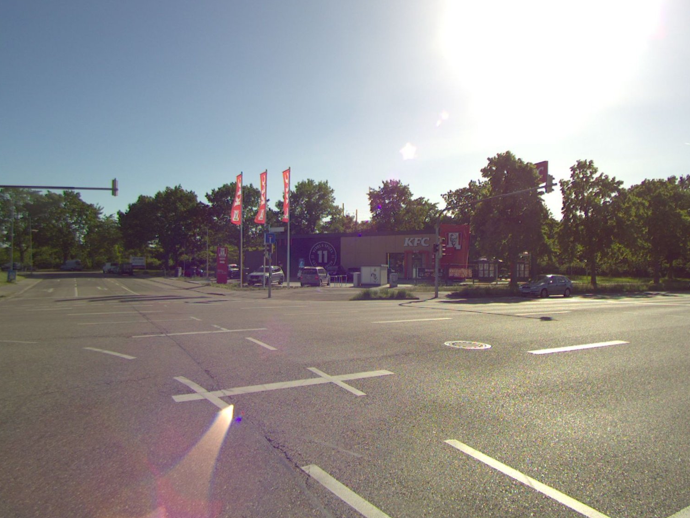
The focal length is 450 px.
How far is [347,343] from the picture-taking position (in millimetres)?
8132

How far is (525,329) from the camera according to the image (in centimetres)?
1072

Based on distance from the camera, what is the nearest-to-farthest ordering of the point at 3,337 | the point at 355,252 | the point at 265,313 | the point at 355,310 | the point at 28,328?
1. the point at 3,337
2. the point at 28,328
3. the point at 265,313
4. the point at 355,310
5. the point at 355,252

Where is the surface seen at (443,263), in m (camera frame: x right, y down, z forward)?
(9.00, 0.40, 41.84)

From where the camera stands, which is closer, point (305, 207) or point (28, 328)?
point (28, 328)

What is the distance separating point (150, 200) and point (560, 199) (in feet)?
208

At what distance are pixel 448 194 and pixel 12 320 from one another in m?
70.0

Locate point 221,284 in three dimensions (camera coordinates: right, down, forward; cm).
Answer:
(-1037, 206, 3796)

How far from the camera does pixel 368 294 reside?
84.6ft

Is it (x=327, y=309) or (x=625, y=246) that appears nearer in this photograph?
(x=327, y=309)

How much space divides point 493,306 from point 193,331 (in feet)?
39.3

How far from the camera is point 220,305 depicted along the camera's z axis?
17.8m

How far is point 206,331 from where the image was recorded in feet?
31.5

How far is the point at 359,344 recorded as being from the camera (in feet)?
27.4

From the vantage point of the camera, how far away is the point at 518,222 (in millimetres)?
37515

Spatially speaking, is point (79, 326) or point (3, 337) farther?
point (79, 326)

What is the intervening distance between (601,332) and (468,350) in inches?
172

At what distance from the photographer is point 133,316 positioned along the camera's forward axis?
1333cm

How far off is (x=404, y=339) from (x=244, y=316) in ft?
20.7

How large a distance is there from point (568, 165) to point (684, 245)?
27.0m

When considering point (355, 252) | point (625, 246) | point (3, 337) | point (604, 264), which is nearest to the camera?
point (3, 337)

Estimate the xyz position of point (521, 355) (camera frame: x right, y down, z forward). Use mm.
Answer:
(2903, 1532, 7519)

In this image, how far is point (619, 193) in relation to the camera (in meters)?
44.7
